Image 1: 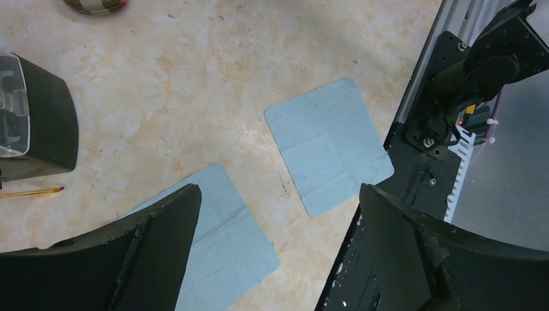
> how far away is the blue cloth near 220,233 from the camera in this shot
29.4 cm.
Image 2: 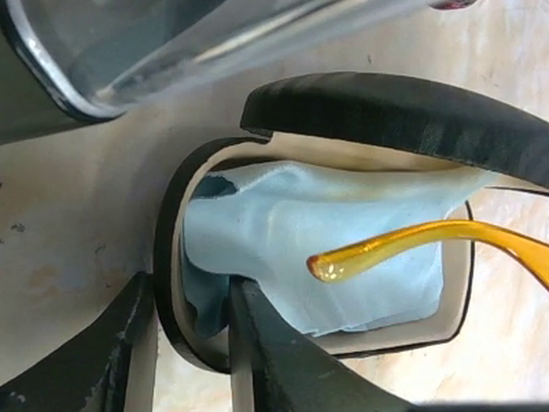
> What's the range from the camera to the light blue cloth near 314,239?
15.3 cm.
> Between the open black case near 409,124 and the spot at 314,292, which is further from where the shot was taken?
The spot at 314,292.
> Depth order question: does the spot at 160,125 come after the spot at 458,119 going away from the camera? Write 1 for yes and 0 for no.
1
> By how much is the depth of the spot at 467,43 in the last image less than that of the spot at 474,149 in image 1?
15.5 cm.
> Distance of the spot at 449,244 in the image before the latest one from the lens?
7.3 cm.
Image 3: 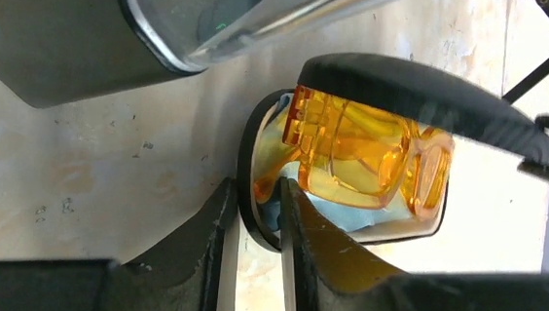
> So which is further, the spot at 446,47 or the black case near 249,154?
The spot at 446,47.
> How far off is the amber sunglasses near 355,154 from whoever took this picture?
14.8 cm.
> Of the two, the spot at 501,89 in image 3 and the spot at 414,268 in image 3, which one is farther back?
The spot at 501,89 in image 3.
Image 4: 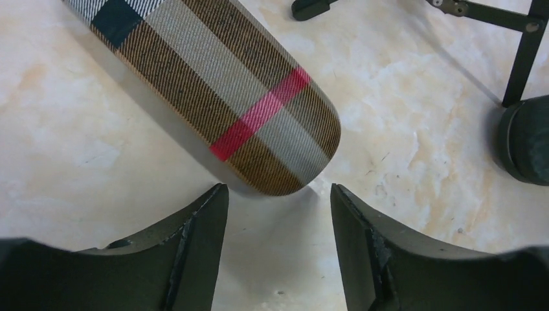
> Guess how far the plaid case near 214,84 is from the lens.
12.4 cm.
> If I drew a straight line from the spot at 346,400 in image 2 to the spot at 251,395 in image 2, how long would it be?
3.1 cm.
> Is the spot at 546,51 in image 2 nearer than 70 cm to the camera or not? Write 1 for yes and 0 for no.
1
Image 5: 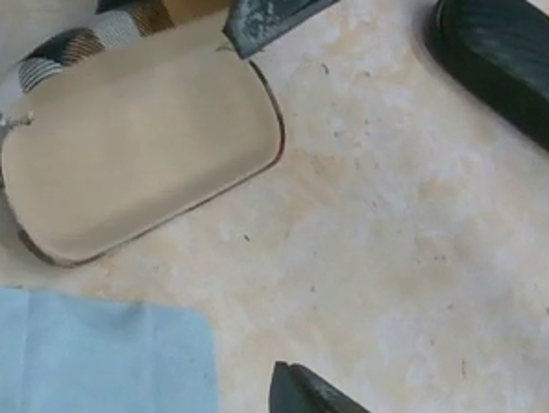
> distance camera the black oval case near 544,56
50.8 cm.
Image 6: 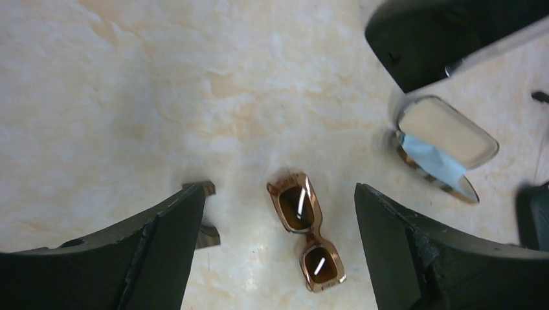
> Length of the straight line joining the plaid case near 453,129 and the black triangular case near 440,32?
15.0 cm.
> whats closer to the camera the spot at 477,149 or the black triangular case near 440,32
The black triangular case near 440,32.
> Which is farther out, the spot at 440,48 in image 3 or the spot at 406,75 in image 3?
The spot at 440,48 in image 3.
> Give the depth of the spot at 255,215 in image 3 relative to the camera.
14.7 cm.
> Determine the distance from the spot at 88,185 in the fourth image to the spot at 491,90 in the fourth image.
27.2 cm.
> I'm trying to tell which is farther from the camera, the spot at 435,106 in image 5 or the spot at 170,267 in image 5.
The spot at 435,106 in image 5.
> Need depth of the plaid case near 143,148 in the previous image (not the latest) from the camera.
35.3 cm.
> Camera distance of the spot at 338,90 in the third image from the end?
17.8 cm.
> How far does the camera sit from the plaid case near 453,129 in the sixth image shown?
37.8 cm.
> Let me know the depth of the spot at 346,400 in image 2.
7.5 cm.
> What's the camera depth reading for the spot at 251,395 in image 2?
10.1 cm.
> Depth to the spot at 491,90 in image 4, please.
20.7 cm.
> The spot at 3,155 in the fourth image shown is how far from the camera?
13.4 cm.
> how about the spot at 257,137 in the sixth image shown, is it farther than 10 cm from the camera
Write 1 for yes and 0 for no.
1
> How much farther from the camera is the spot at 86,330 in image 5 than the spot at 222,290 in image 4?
15.9 cm.
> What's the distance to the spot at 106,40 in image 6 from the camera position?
25.1 cm.
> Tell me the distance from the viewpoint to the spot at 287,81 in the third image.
16.7 cm.
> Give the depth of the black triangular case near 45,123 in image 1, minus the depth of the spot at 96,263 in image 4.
17.8 cm.
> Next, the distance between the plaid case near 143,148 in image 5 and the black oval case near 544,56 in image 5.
26.6 cm.
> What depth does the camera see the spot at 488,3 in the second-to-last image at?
50.6 cm.
